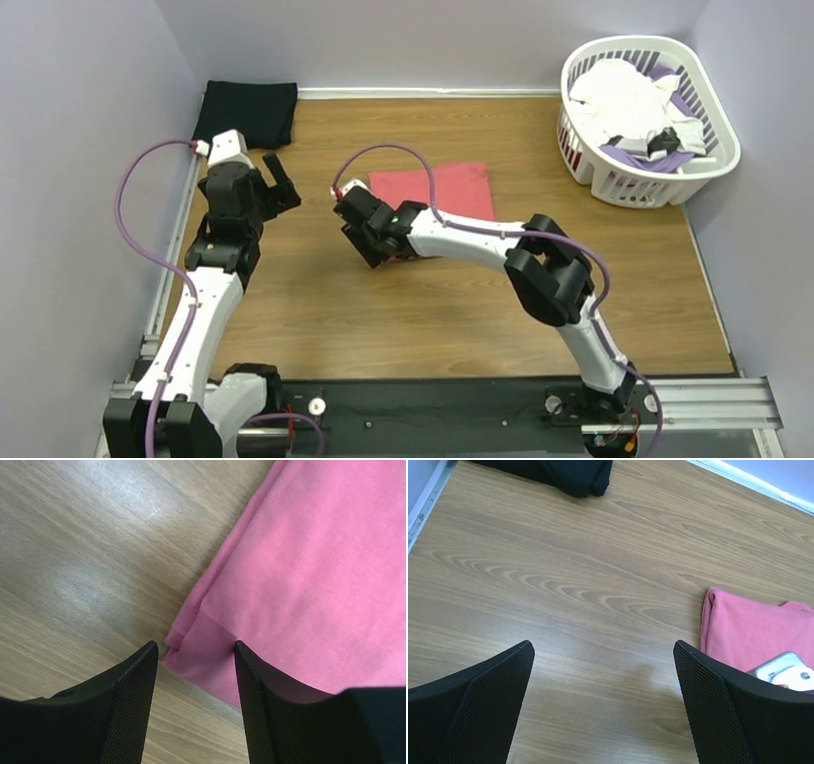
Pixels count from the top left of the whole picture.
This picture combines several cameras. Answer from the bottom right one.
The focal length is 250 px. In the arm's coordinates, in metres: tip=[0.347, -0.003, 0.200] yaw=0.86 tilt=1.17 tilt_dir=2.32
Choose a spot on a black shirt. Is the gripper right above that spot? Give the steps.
Black shirt: pixel (553, 471)
Going straight down, the gripper lands at: (572, 667)
Error right in the picture ≈ -0.041 m
Error up in the picture ≈ 0.262 m
Picture right, in the arm's axes = (cos(yaw), sin(yaw)) = (cos(0.86), sin(0.86)) = (0.652, 0.758)
Picture up, in the arm's axes = (-sin(yaw), cos(yaw)) = (-0.758, 0.652)
Move = error right * picture right + error up * picture up = -0.041 * (0.652, 0.758) + 0.262 * (-0.758, 0.652) = (-0.225, 0.140) m
New position = tip + move = (0.347, -0.003) + (-0.225, 0.140) = (0.122, 0.137) m
Length of the move = sqrt((-0.225)^2 + 0.140^2) = 0.265 m
Lined up (within 0.02 m)? 0.265 >= 0.02, so no
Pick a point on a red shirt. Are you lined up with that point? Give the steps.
Red shirt: pixel (750, 635)
Going straight down, the gripper lands at: (572, 667)
Error right in the picture ≈ 0.263 m
Error up in the picture ≈ 0.050 m
Picture right, in the arm's axes = (cos(yaw), sin(yaw)) = (cos(0.86), sin(0.86)) = (0.652, 0.758)
Picture up, in the arm's axes = (-sin(yaw), cos(yaw)) = (-0.758, 0.652)
Move = error right * picture right + error up * picture up = 0.263 * (0.652, 0.758) + 0.050 * (-0.758, 0.652) = (0.134, 0.232) m
New position = tip + move = (0.347, -0.003) + (0.134, 0.232) = (0.481, 0.229) m
Length of the move = sqrt(0.134^2 + 0.232^2) = 0.268 m
Lined up (within 0.02 m)? 0.268 >= 0.02, so no
